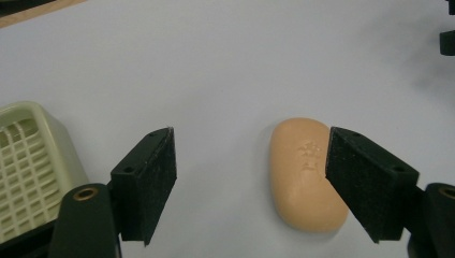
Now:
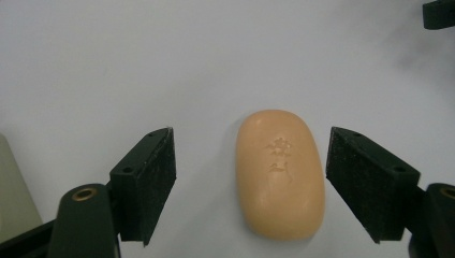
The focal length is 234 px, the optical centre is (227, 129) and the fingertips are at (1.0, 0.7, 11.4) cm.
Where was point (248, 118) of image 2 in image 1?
[280, 124]
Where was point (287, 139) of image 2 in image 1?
[316, 143]
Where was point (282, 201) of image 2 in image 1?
[313, 196]
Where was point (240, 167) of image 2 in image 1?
[274, 165]
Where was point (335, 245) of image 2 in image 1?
[357, 240]
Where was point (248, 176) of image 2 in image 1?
[282, 173]
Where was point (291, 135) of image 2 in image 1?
[320, 140]
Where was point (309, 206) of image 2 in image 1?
[337, 202]
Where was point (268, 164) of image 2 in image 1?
[300, 163]
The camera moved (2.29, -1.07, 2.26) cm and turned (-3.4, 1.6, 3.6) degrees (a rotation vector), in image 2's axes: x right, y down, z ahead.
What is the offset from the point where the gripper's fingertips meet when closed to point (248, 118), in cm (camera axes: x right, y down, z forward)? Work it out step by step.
Match in image 1: (280, 124)
Lens distortion: small
Corrected for the turn = (280, 124) rotated by (3.4, -1.6, -3.6) degrees = (272, 107)
Parallax in x = 272 - 248 = 24 px
Pixels from centre = 272 - 227 = 45 px
Depth = (focal length · move right - pixels from centre · move ahead) / parallax = (234 · 2.29 - 45 · 2.26) / 24 = (535.86 - 101.7) / 24 = 434.16 / 24 = 18.1 cm
Right of the camera = (x - centre x) · depth / focal length = (248 - 227) · 18.1 / 234 = 1.6 cm
Down from the camera = (y - centre y) · depth / focal length = (118 - 129) · 18.1 / 234 = -0.9 cm
Offset = (right, down, depth) - fingertips = (1.6, -0.9, 18.1) - (1.0, 0.7, 11.4) = (0.6, -1.6, 6.7) cm
Is that point where the fingertips would close? no
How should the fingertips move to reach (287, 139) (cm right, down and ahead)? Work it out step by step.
Match in image 1: (316, 143)
Lens distortion: small
Corrected for the turn = (316, 143) rotated by (3.4, -1.6, -3.6) degrees = (309, 124)
Parallax in x = 309 - 287 = 22 px
Pixels from centre = 309 - 227 = 82 px
Depth = (focal length · move right - pixels from centre · move ahead) / parallax = (234 · 2.29 - 82 · 2.26) / 22 = (535.86 - 185.32) / 22 = 350.54 / 22 = 15.9 cm
Right of the camera = (x - centre x) · depth / focal length = (287 - 227) · 15.9 / 234 = 4.1 cm
Down from the camera = (y - centre y) · depth / focal length = (139 - 129) · 15.9 / 234 = 0.7 cm
Offset = (right, down, depth) - fingertips = (4.1, 0.7, 15.9) - (1.0, 0.7, 11.4) = (3.1, 0.0, 4.5) cm
Is that point where the fingertips would close? no
